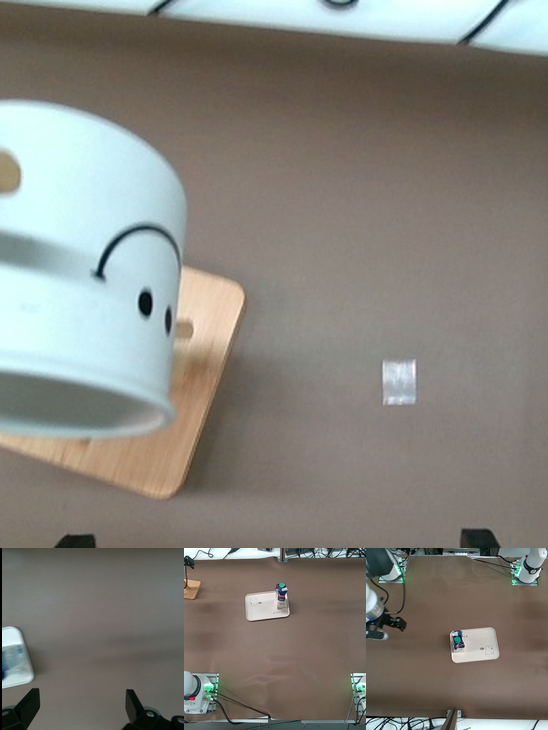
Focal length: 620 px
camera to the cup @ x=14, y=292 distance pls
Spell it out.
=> sixteen centimetres
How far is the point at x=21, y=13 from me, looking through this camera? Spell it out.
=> fifty-five centimetres
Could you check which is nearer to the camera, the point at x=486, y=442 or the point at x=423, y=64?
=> the point at x=486, y=442
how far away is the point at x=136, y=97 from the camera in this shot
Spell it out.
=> fifty-two centimetres
